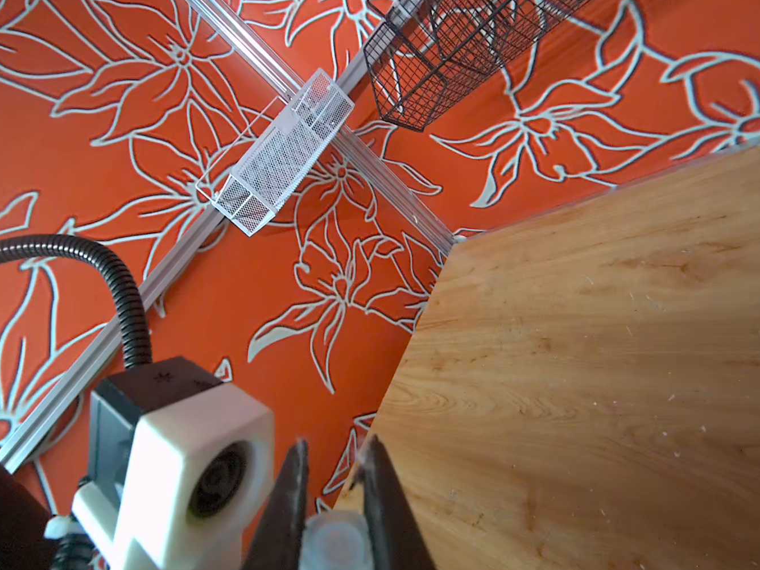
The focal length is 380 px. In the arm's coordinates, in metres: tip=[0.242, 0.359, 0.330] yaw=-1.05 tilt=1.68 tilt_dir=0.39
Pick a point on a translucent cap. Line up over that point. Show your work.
Translucent cap: pixel (335, 549)
Where the gripper would land: (332, 463)
Offset right in the image ~ 0.009 m
Offset up in the image ~ -0.028 m
Image right, in the arm's axes = (cos(yaw), sin(yaw)) = (cos(-1.05), sin(-1.05)) = (0.498, -0.867)
Image up, in the arm's axes = (-sin(yaw), cos(yaw)) = (0.867, 0.498)
Move = offset right * image right + offset up * image up = 0.009 * (0.498, -0.867) + (-0.028) * (0.867, 0.498) = (-0.020, -0.022) m
Target = tip + move = (0.242, 0.359) + (-0.020, -0.022) = (0.222, 0.337) m
Length of the move = sqrt((-0.020)**2 + (-0.022)**2) = 0.030 m
Lined up before moving (within 0.02 m)? 0.030 >= 0.02, so no
